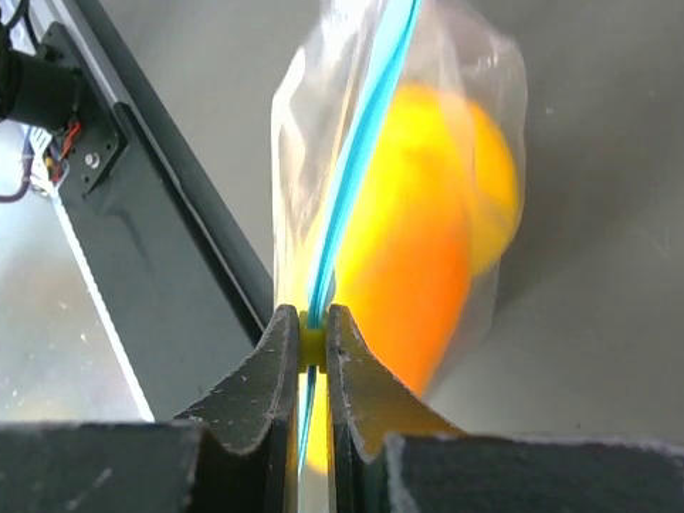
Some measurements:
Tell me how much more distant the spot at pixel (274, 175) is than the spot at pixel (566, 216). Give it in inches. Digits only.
4.0

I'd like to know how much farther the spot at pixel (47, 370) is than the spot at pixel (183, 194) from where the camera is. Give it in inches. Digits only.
3.2

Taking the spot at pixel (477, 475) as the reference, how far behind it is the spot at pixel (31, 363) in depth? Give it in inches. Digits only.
20.0

